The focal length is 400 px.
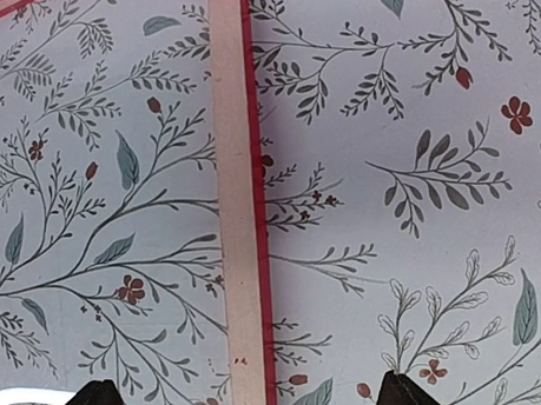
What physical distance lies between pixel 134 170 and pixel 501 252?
0.18m

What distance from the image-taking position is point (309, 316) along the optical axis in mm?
176

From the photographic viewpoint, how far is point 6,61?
226mm

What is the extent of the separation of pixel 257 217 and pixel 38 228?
13.6 centimetres

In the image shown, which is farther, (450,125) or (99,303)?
(99,303)

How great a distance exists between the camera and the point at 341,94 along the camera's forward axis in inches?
7.06

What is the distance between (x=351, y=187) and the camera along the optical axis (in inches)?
6.93

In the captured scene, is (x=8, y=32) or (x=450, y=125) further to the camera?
(x=8, y=32)

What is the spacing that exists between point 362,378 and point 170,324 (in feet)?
0.31

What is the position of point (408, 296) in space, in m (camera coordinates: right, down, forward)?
(0.061, 0.041, 0.168)

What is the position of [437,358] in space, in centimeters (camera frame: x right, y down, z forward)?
(7.7, 7.0, 16.3)

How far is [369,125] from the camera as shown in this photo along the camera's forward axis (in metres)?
0.18

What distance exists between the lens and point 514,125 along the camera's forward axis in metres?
0.16

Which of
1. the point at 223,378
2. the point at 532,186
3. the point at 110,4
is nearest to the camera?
the point at 532,186

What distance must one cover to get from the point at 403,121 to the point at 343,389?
124 millimetres

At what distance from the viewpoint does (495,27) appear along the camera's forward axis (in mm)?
165

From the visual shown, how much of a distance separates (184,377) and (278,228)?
0.09m

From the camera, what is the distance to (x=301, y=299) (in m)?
0.18

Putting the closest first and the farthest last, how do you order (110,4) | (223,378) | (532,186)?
(532,186), (223,378), (110,4)

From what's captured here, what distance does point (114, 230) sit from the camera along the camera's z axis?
198mm

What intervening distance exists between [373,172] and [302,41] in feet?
0.23

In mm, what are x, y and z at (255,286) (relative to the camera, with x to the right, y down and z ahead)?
(-6, 34, 162)

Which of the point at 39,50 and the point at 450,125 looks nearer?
the point at 450,125
